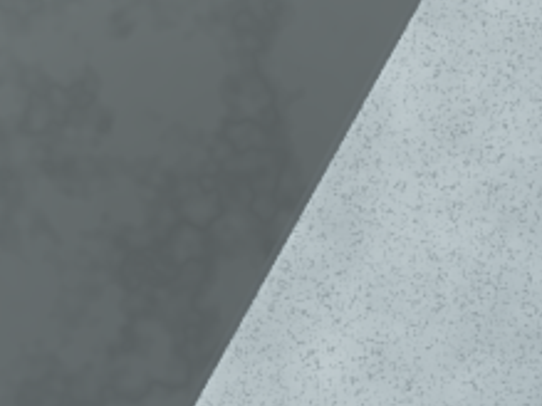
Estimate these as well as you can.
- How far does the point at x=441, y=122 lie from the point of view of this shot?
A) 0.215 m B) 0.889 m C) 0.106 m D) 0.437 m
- B
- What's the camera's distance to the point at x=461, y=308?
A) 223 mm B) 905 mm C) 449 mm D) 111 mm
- B
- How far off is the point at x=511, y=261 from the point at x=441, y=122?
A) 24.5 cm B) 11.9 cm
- B
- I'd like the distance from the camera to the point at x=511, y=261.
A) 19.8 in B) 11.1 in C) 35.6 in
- C
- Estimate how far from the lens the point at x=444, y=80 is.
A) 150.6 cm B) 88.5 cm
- B
